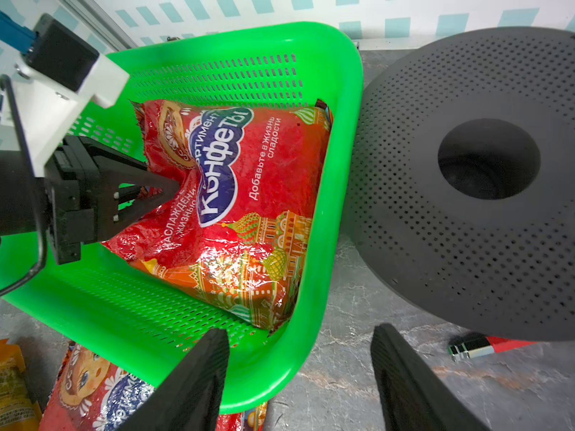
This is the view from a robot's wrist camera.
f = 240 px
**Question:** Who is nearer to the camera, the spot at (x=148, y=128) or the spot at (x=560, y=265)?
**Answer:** the spot at (x=560, y=265)

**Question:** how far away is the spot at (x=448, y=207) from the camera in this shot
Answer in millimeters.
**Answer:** ~151 mm

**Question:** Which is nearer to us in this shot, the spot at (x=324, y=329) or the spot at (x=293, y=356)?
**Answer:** the spot at (x=293, y=356)

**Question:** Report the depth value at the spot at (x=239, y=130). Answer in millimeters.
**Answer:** ~242 mm

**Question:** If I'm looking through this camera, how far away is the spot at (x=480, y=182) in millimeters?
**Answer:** ~203 mm

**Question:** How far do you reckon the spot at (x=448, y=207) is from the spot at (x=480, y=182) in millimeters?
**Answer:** ~87 mm

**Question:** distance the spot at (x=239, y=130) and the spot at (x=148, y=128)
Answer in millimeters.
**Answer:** ~124 mm

